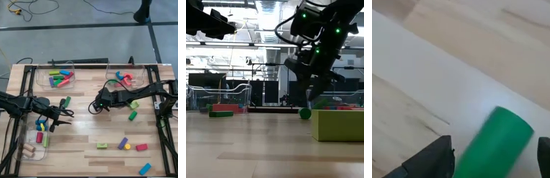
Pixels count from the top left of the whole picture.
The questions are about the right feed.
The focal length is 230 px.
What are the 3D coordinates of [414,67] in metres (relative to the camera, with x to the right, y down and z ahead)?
(-0.035, -0.016, 0.181)

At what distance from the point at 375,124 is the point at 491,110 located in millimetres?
84

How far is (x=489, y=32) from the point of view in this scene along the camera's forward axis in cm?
18.1

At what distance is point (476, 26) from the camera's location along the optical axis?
7.26 inches

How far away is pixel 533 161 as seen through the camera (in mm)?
149

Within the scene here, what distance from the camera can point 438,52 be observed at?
18.2cm

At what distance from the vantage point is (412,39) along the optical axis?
188 millimetres

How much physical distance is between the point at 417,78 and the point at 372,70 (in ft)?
0.12

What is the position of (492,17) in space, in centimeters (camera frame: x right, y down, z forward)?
(2.5, -5.5, 18.5)

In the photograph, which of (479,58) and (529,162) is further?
(479,58)

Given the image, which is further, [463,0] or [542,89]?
[463,0]

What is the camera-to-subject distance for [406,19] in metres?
0.20

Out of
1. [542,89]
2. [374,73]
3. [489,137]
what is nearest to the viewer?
[489,137]

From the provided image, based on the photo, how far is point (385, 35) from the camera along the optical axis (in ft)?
0.63

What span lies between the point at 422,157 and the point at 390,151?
0.09 meters

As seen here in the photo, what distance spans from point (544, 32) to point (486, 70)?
0.05 meters

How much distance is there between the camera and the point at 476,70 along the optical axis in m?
0.17
